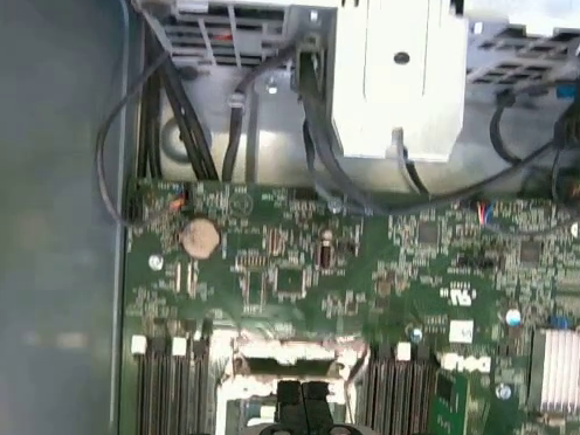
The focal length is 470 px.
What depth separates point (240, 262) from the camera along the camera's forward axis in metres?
0.249

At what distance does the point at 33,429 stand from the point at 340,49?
0.170 metres

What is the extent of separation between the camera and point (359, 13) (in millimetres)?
167

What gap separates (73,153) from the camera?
17.5 centimetres

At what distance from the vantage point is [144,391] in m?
0.244

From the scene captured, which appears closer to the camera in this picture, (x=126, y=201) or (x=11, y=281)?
(x=11, y=281)

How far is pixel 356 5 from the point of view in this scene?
0.556ft

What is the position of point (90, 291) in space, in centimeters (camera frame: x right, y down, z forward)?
(-8.9, 3.3, 20.3)

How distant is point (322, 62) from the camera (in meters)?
0.182

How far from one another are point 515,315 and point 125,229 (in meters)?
0.214

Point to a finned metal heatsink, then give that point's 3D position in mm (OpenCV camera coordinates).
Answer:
[578, 370], at (157, 83, 254)

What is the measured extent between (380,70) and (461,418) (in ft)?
0.555

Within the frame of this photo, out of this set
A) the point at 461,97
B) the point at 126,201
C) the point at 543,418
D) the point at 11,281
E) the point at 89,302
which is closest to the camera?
the point at 11,281

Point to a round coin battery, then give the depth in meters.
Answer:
[200, 236], 0.241 meters

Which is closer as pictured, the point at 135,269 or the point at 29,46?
the point at 29,46

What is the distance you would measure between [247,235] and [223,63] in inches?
3.63

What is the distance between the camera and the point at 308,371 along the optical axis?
252 millimetres

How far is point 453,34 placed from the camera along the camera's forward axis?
0.554ft

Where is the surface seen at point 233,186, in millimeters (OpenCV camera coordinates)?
(-30, -17, 248)
